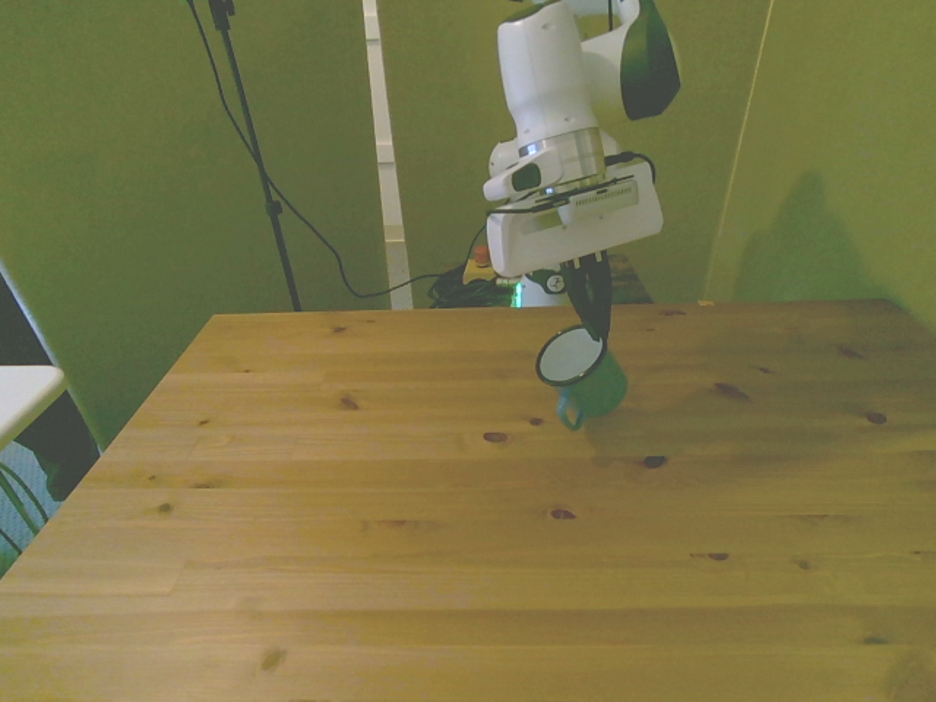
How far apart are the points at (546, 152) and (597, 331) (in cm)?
20.0
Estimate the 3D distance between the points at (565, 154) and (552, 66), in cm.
8.1
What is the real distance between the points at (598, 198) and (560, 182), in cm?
6.2
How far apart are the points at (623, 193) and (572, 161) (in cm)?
8.5
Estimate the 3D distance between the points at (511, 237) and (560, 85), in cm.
15.0
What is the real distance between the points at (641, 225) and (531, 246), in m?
0.131
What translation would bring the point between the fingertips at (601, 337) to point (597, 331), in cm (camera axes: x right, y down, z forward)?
-0.8, -0.6, -1.5
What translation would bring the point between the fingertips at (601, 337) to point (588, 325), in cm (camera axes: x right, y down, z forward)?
-1.5, -1.3, -0.1
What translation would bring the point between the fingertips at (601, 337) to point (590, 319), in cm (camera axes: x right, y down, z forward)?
-1.6, -1.9, -1.4
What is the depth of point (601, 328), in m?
0.638
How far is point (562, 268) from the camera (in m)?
0.630
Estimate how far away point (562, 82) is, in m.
0.545
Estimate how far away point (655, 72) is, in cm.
57.9
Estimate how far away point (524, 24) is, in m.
0.539
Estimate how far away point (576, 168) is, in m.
0.565
